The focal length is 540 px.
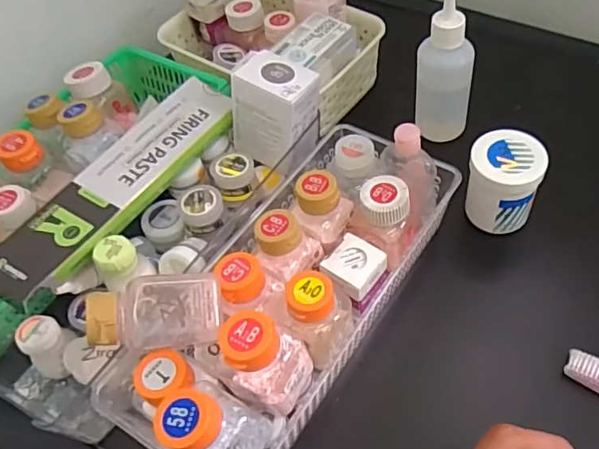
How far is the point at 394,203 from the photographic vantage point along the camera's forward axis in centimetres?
37.1

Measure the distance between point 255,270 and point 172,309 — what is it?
2.34 inches

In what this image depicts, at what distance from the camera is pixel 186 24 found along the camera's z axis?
1.849 ft

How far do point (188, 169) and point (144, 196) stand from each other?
0.043 meters

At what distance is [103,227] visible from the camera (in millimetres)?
381

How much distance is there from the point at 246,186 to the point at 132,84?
199mm

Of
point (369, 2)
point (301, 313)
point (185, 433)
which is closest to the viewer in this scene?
point (185, 433)

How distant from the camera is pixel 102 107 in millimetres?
508

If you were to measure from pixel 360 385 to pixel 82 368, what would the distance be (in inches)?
9.04

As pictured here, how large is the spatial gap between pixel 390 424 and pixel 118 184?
311 millimetres

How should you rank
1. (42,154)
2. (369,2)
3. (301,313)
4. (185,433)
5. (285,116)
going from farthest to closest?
(369,2) → (42,154) → (285,116) → (301,313) → (185,433)

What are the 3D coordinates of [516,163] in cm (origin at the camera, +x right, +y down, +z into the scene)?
(15.9, -4.4, 38.1)

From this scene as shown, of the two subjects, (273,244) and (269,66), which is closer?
(273,244)

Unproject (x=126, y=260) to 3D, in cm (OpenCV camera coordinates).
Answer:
(-11.2, 2.4, 37.6)

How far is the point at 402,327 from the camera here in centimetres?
50.5

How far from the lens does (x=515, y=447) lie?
25.6 centimetres

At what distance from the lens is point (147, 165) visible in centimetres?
40.8

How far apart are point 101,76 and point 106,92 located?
20 mm

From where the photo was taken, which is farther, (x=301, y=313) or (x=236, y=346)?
(x=301, y=313)

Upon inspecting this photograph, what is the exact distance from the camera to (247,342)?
11.48 inches

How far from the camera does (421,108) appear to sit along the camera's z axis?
0.482m

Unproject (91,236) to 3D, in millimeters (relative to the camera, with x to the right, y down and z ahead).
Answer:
(-133, 8, 375)

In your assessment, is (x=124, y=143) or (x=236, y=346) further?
(x=124, y=143)
